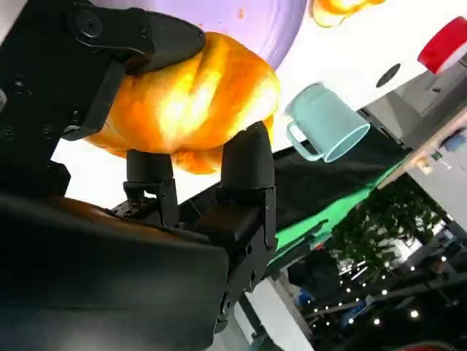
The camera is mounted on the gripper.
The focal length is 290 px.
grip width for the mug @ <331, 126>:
4 inches
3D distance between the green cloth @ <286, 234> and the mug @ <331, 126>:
19 inches
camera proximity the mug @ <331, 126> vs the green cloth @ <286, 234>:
the mug
